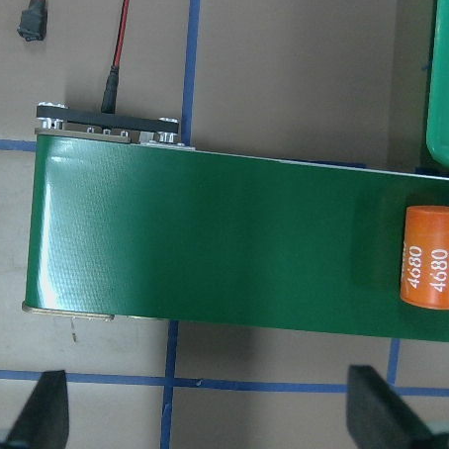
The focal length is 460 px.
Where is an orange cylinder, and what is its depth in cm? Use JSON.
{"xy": [436, 230], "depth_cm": 37.5}
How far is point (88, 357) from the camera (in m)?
0.481
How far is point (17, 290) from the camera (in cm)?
47.0
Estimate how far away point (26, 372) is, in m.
0.480
